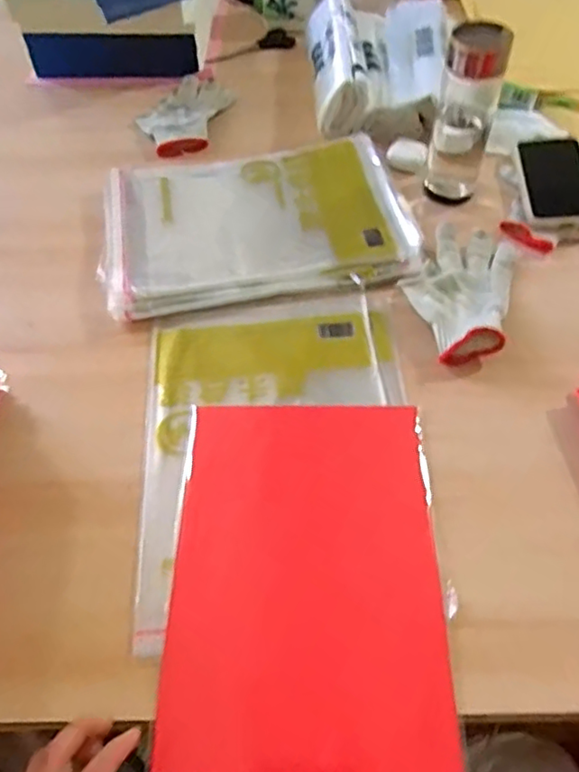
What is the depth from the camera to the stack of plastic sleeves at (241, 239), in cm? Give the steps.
Edges: (97, 268), (416, 221)
Physical span parallel to the image plane ≈ 38.4 cm
Apparent span = √((416 - 97)² + (268 - 221)²) = 322 px
Focal length ≈ 610 px
Depth = focal length × physical span / apparent span = 610 × 38.4 / 322 = 72.7 cm
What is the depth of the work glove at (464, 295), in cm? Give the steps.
Edges: (449, 224), (450, 366)
Physical span parallel to the image plane ≈ 15.0 cm
Apparent span = √((450 - 449)² + (366 - 224)²) = 142 px
Depth = focal length × physical span / apparent span = 610 × 15.0 / 142 = 64.4 cm
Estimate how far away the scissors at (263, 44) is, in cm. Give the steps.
Edges: (208, 59), (296, 43)
Physical span parallel to the image plane ≈ 14.8 cm
Apparent span = √((296 - 208)² + (59 - 43)²) = 89 px
Depth = focal length × physical span / apparent span = 610 × 14.8 / 89 = 101.4 cm
